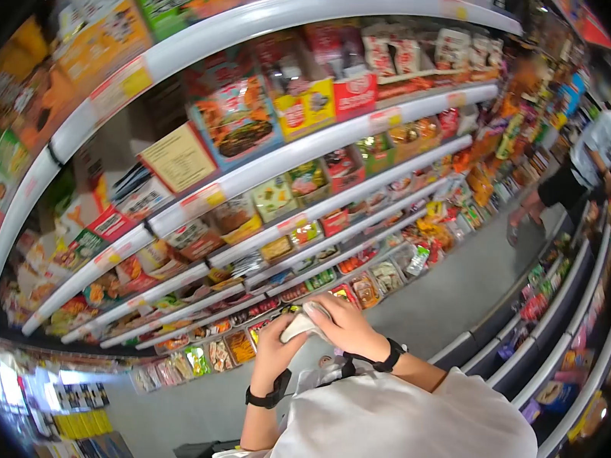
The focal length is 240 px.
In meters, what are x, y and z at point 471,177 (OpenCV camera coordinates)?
(1.149, -0.357, 1.299)

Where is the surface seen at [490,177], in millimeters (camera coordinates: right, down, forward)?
(1345, -382, 1289)

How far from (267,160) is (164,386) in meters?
1.620

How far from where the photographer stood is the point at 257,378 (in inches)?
12.19

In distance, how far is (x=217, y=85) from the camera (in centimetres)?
26.1

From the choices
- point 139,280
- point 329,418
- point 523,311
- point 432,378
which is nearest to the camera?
point 329,418

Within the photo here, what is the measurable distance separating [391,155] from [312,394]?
53.3cm

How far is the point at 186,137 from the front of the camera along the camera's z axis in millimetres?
260

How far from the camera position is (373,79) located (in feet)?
0.979

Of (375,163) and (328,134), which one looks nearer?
(328,134)

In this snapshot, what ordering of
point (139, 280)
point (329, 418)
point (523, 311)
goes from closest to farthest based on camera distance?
1. point (329, 418)
2. point (139, 280)
3. point (523, 311)

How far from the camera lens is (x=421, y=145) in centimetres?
55.1

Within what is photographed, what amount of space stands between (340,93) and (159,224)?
0.353m

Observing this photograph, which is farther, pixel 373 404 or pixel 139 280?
pixel 139 280

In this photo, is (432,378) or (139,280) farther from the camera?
(139,280)

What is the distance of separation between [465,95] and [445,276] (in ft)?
3.884

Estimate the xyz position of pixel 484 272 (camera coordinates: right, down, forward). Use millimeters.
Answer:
(1207, 292, 1231)

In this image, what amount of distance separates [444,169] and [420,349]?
101.1 centimetres

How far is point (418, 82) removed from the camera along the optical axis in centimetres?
32.9

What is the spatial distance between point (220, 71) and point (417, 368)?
0.546 metres

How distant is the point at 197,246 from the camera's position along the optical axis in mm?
484

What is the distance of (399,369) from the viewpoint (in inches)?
12.40

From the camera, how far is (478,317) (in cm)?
115.7
